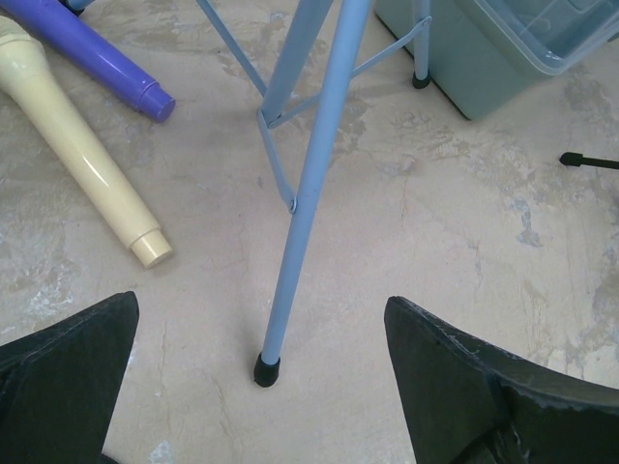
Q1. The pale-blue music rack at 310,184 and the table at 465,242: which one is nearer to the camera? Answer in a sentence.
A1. In the comparison between the pale-blue music rack at 310,184 and the table at 465,242, the closer to the camera is the pale-blue music rack.

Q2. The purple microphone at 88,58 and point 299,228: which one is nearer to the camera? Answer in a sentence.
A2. In the comparison between the purple microphone at 88,58 and point 299,228, the closer to the camera is point 299,228.

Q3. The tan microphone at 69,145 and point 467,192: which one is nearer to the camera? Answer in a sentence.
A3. In the comparison between the tan microphone at 69,145 and point 467,192, the closer to the camera is the tan microphone at 69,145.

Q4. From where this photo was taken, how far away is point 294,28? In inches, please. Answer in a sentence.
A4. Along the camera's viewing axis, point 294,28 is 10.7 in out.

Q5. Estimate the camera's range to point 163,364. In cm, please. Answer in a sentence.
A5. Seen from the camera, point 163,364 lies at a depth of 31.0 cm.

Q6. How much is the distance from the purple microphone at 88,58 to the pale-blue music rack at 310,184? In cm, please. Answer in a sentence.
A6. The purple microphone at 88,58 and the pale-blue music rack at 310,184 are 24.8 cm apart.

